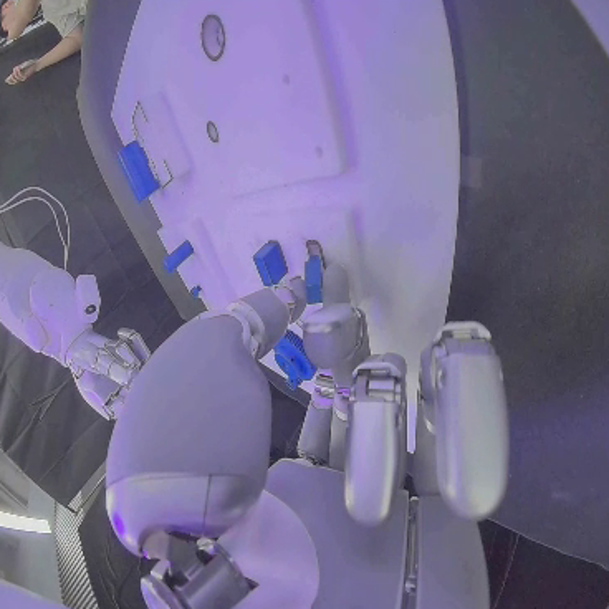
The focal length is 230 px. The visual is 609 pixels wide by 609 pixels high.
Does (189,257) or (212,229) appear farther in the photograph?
(189,257)

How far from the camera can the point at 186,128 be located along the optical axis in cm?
15.3

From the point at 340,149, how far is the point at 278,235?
0.235ft

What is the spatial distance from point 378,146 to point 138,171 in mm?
275

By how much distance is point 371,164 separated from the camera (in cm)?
9.7

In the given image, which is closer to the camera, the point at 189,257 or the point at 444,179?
the point at 444,179

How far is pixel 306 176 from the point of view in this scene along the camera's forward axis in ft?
0.37

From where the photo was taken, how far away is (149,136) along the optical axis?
162 millimetres

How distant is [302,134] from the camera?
0.10 meters

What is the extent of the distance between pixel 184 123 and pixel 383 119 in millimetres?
158

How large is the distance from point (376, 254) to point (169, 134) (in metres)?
0.19

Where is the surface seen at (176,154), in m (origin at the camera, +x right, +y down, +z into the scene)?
(-0.114, -0.113, 0.171)

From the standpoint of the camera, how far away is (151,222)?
1.238 feet

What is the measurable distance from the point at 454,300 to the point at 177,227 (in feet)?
0.96

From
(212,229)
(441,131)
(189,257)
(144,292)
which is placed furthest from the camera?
(144,292)

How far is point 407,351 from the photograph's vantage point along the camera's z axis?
0.15 m

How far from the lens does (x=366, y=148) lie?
0.09m

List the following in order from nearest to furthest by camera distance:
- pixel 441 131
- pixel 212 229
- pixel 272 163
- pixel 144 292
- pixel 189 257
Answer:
pixel 441 131 < pixel 272 163 < pixel 212 229 < pixel 189 257 < pixel 144 292

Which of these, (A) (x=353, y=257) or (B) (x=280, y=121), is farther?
(A) (x=353, y=257)

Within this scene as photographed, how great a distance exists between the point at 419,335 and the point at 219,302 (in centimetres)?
25.4

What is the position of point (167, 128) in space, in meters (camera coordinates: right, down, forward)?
(-0.117, -0.129, 0.158)

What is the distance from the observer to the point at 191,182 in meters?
0.20

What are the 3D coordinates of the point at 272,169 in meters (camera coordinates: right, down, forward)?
(-0.018, -0.064, 0.125)
